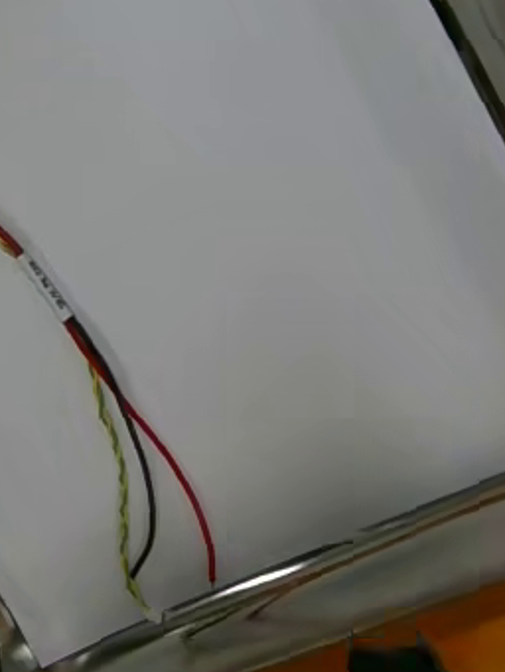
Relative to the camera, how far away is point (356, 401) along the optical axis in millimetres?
233

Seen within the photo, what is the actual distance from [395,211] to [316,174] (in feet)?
0.08

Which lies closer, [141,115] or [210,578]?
[141,115]

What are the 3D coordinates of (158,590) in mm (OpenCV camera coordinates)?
(-32, 85, 262)

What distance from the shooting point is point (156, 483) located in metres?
0.25

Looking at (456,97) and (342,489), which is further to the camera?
(342,489)

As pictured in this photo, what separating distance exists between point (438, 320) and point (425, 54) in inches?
2.82

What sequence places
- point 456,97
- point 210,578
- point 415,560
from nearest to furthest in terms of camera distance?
1. point 456,97
2. point 415,560
3. point 210,578

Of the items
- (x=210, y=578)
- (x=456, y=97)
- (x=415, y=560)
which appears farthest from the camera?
(x=210, y=578)

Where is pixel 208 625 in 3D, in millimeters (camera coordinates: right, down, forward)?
(-15, 93, 256)

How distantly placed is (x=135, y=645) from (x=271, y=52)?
19.5 centimetres

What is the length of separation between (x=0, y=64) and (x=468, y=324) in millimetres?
149

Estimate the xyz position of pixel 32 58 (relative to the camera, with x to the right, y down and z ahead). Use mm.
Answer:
(-60, -77, 205)

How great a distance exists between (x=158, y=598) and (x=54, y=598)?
0.04 m

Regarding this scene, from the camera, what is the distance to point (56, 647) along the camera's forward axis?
0.897ft

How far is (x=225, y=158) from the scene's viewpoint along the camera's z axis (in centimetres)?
21.1

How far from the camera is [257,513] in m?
0.25

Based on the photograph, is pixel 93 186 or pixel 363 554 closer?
pixel 93 186

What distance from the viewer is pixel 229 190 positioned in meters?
0.21

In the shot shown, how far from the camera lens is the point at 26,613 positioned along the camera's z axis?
27.1cm

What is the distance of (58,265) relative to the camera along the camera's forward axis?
0.23m

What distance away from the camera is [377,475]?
0.24 meters

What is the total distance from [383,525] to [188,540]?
62 mm
